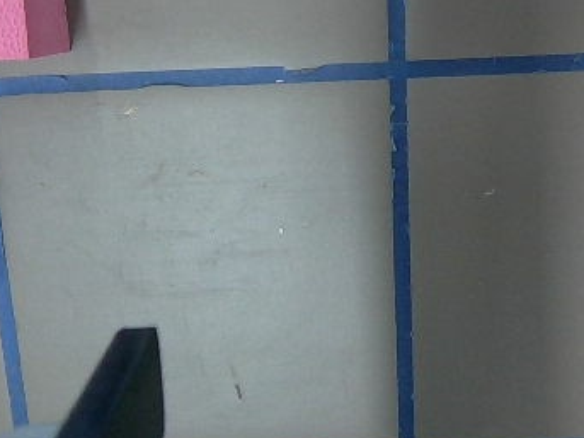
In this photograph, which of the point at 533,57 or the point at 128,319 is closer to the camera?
the point at 533,57

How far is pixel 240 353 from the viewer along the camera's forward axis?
49.7cm

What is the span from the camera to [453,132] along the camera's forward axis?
1.465 feet

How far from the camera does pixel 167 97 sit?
454 millimetres

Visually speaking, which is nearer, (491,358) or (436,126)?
(436,126)

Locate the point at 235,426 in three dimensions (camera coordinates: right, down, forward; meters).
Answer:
(-0.034, 0.128, 0.512)

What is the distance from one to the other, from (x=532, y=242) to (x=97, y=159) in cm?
25.7

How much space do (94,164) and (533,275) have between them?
10.44 inches

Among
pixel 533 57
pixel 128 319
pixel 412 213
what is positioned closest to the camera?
pixel 533 57

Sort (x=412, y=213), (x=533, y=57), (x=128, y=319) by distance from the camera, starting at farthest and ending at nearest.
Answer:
1. (x=128, y=319)
2. (x=412, y=213)
3. (x=533, y=57)

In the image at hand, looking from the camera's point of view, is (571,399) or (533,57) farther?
(571,399)

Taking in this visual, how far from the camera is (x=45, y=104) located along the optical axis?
0.460m

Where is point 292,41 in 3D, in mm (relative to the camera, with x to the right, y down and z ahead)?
(0, -99, 438)

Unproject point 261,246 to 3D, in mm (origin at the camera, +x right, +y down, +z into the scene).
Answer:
(-18, 16, 476)

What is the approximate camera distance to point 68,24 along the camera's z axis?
0.445 m

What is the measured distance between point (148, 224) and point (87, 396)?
0.359 m

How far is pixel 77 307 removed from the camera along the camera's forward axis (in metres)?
0.496

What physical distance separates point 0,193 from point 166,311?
119mm

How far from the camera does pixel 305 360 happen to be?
1.625ft

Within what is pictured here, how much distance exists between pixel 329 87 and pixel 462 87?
75 mm

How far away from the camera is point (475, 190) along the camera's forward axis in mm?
456

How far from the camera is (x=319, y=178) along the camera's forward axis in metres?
0.461

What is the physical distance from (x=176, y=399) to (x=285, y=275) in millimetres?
107
